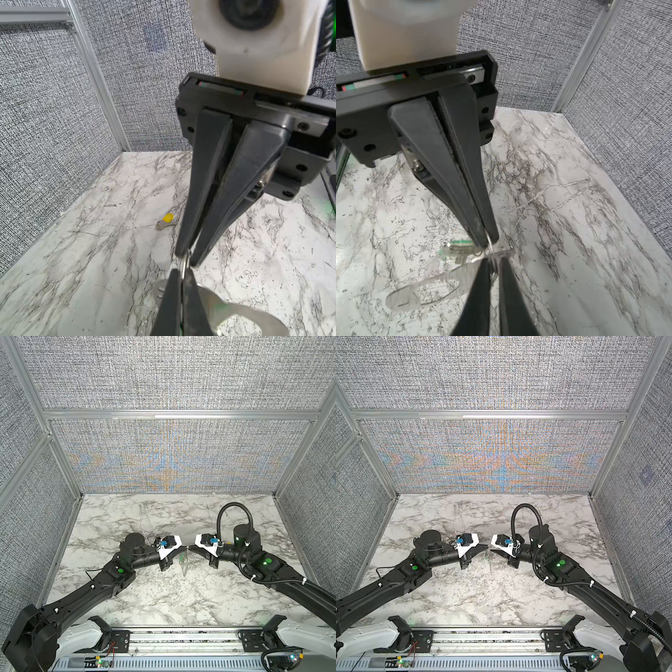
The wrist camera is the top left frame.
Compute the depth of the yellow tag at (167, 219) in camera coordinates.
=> 46.4 cm
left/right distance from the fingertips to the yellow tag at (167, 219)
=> 2.6 cm left
